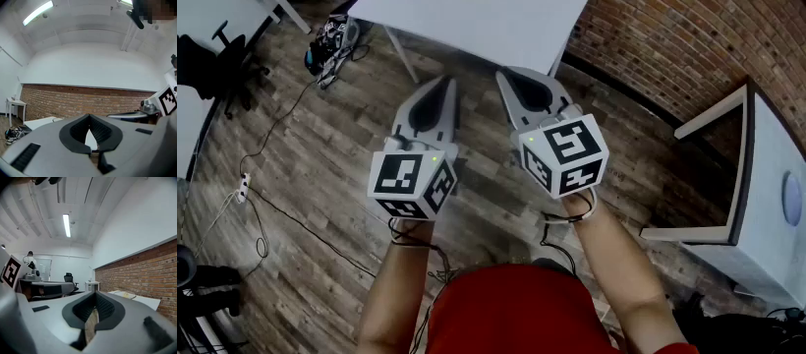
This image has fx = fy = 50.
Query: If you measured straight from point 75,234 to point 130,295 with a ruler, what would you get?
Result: around 3.35 m
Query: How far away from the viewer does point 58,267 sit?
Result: around 2.89 m
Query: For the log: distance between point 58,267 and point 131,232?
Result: around 3.43 m
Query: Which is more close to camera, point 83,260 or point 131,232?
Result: point 131,232
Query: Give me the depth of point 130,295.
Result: around 0.49 m
